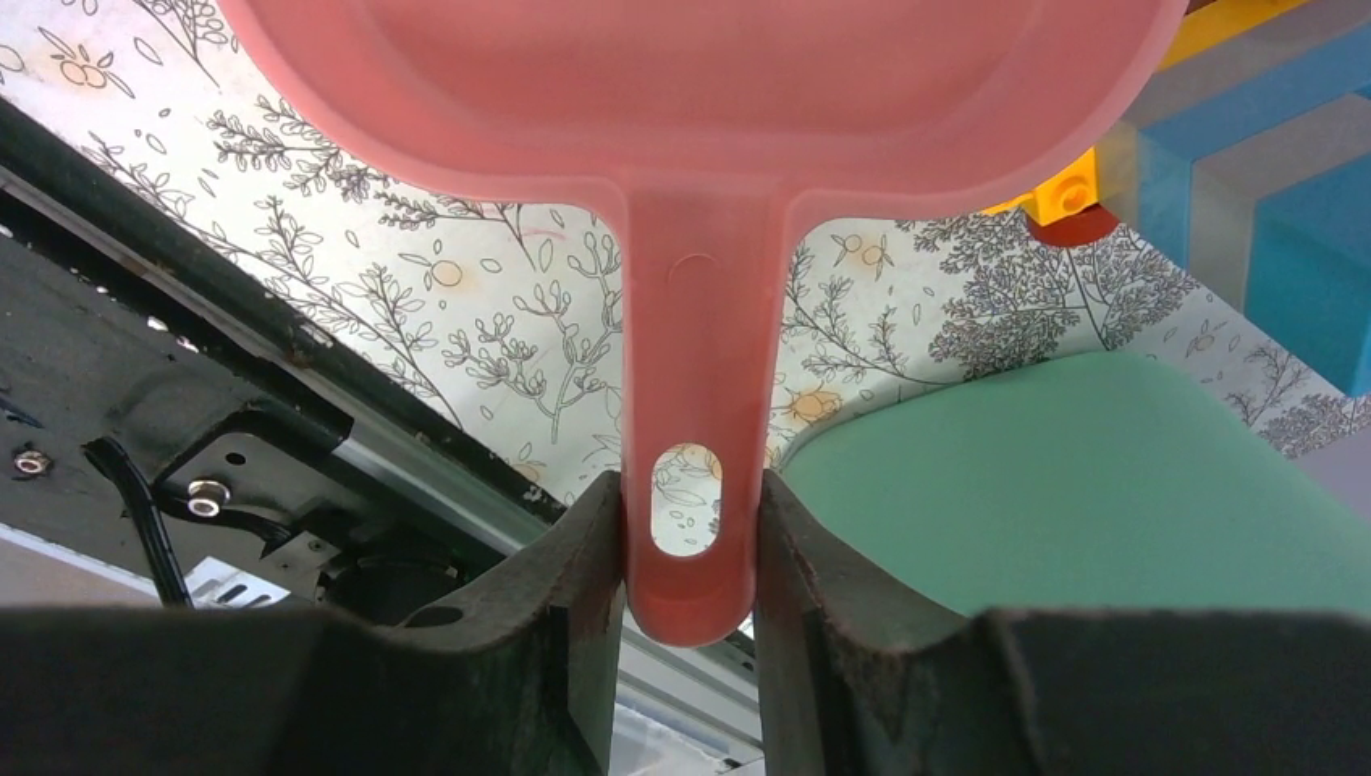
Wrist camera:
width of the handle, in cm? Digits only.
2.3
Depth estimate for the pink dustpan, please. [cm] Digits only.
10.8
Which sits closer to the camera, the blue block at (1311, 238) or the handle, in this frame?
handle
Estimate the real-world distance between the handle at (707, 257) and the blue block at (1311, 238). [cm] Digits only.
11.4
